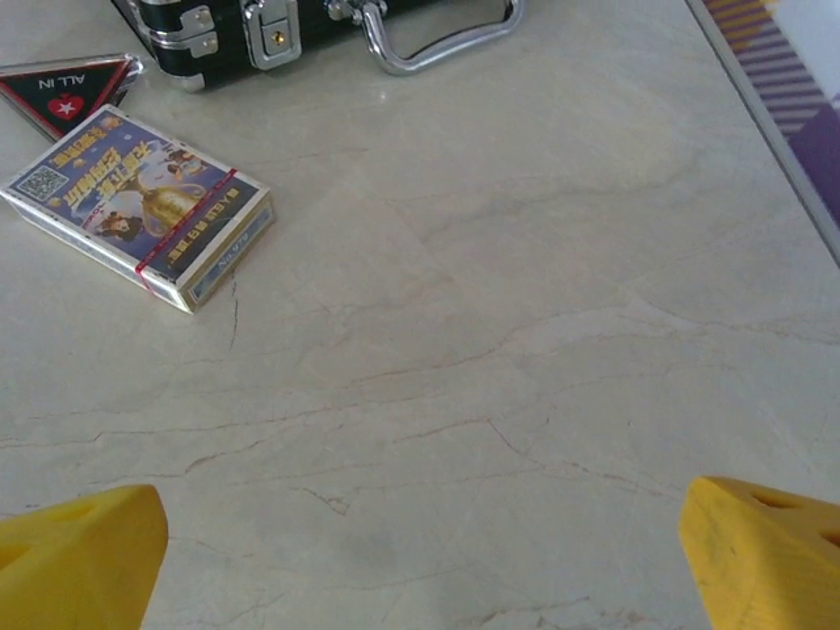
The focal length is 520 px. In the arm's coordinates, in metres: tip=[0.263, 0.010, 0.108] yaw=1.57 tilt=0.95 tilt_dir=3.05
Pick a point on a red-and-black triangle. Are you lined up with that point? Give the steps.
Red-and-black triangle: at (57, 95)
Spot straight below the gripper: (386, 549)
Error right in the picture ≈ -0.160 m
Error up in the picture ≈ 0.192 m
Picture right, in the arm's axes = (cos(yaw), sin(yaw)) = (cos(1.57), sin(1.57)) = (0.001, 1.000)
Picture up, in the arm's axes = (-sin(yaw), cos(yaw)) = (-1.000, 0.001)
Move = error right × picture right + error up × picture up = -0.160 × (0.001, 1.000) + 0.192 × (-1.000, 0.001) = (-0.192, -0.160) m
New position = tip + move = (0.263, 0.010) + (-0.192, -0.160) = (0.071, -0.150) m
Distance to move = √((-0.192)² + (-0.160)²) = 0.250 m
Lined up (within 0.02 m)? 0.250 ≥ 0.02, so no
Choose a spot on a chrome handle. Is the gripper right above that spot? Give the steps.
Chrome handle: at (374, 25)
Spot straight below the gripper: (386, 549)
Error right in the picture ≈ -0.013 m
Error up in the picture ≈ 0.242 m
Picture right, in the arm's axes = (cos(yaw), sin(yaw)) = (cos(1.57), sin(1.57)) = (0.001, 1.000)
Picture up, in the arm's axes = (-sin(yaw), cos(yaw)) = (-1.000, 0.001)
Move = error right × picture right + error up × picture up = -0.013 × (0.001, 1.000) + 0.242 × (-1.000, 0.001) = (-0.242, -0.013) m
New position = tip + move = (0.263, 0.010) + (-0.242, -0.013) = (0.021, -0.003) m
Distance to move = √((-0.242)² + (-0.013)²) = 0.242 m
Lined up (within 0.02 m)? 0.242 ≥ 0.02, so no
